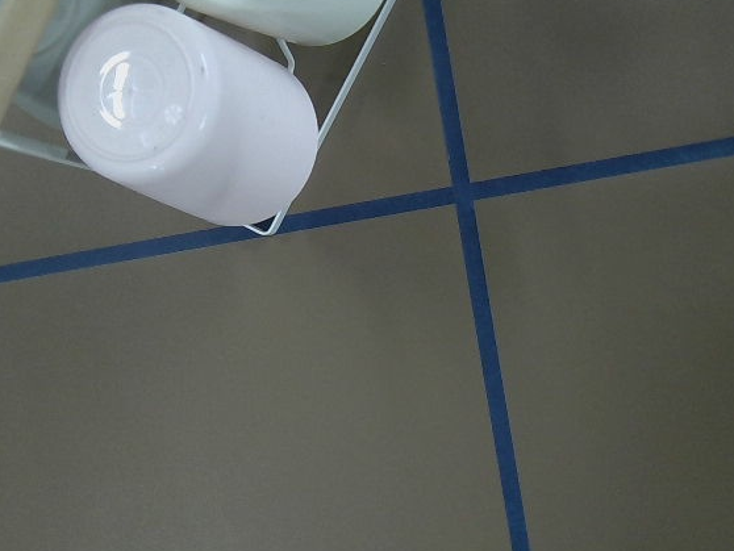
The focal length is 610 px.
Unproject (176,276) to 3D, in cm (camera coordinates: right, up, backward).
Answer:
(-11.1, -0.1, -35.7)

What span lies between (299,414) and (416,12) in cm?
23.7

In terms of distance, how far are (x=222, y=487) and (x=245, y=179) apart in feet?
0.708

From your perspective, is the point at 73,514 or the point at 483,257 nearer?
the point at 483,257

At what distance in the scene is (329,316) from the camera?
352 millimetres

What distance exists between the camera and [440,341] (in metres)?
0.348

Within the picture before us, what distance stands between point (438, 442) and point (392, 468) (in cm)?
3.1

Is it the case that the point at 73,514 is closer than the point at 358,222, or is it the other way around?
the point at 358,222

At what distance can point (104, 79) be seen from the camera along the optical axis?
19.2 cm

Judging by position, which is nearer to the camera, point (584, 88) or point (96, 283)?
point (584, 88)

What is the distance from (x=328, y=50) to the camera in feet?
1.123

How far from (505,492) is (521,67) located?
0.780 feet

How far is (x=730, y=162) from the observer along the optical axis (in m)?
0.331

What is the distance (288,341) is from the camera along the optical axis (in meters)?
0.354

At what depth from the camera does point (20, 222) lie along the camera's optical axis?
362 millimetres

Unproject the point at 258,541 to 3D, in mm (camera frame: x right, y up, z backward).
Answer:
(-64, -157, -362)

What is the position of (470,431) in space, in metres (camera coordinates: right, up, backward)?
(0.058, -0.089, -0.350)

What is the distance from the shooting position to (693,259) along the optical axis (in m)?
0.335

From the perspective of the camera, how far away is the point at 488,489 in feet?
1.151

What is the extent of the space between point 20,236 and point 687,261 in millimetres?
383

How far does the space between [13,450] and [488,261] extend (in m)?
0.308
